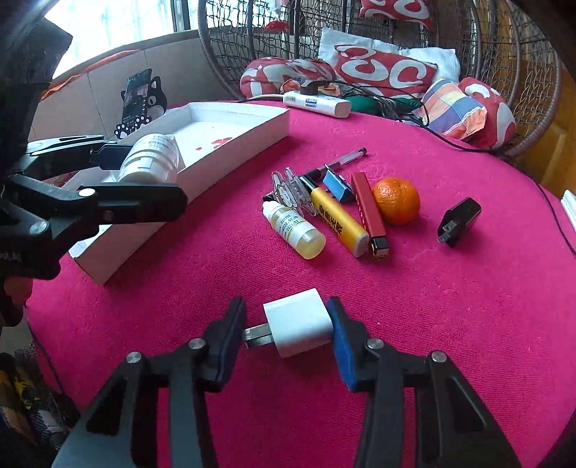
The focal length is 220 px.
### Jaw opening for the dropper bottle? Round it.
2 cm.

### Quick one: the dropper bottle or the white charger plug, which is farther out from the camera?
The dropper bottle.

